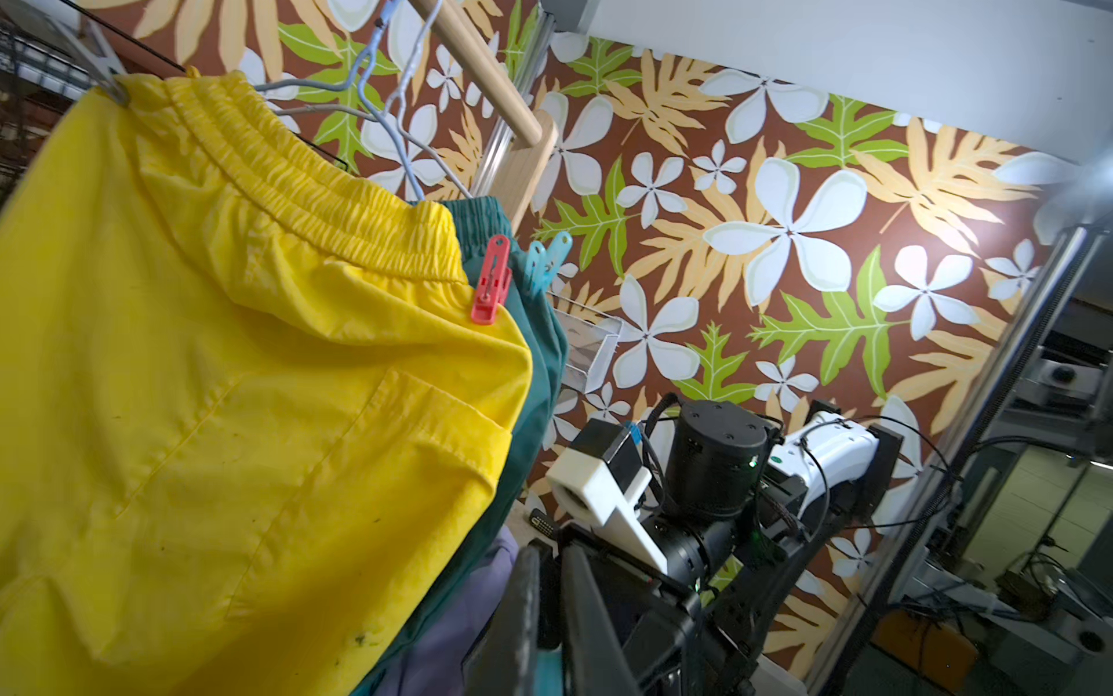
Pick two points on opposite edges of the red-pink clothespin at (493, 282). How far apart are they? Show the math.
Physical size ~ 5.5 cm
Opposite edges: (483, 324), (505, 237)
Size in pixels = sqrt((505 - 483)**2 + (324 - 237)**2) = 90 px
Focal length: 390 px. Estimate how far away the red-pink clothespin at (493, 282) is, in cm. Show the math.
Depth = focal length * physical size / size in pixels = 390 * 5.5 / 90 = 23.8 cm
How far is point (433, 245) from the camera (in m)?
0.230
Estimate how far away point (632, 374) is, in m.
0.821
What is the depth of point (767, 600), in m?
0.451
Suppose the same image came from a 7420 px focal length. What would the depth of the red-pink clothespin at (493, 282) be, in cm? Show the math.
Depth = focal length * physical size / size in pixels = 7420 * 5.5 / 90 = 453.4 cm
